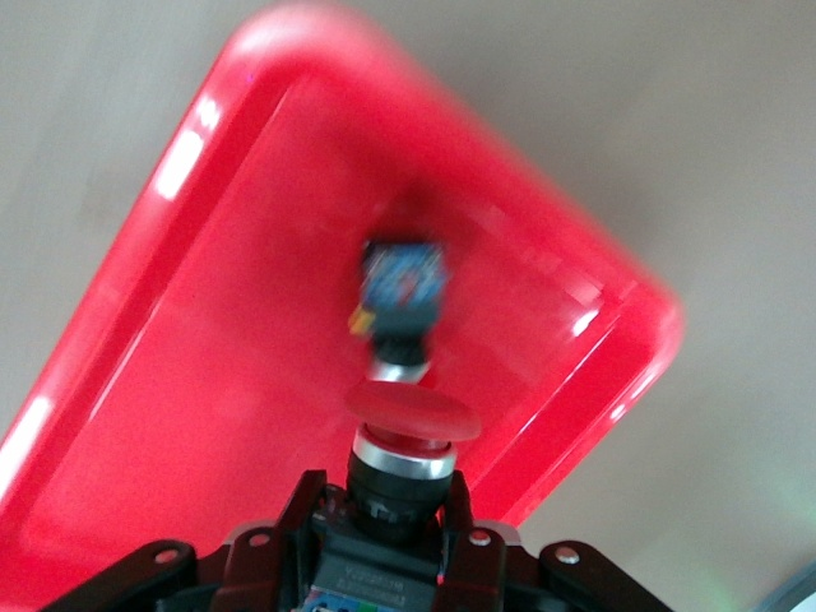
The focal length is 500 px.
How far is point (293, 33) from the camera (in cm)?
17.0
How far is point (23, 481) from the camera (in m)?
0.235
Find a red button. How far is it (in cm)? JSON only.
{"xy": [408, 427], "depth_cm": 13.0}
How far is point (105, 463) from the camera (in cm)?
25.3
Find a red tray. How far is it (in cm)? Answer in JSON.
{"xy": [191, 319], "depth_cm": 23.1}
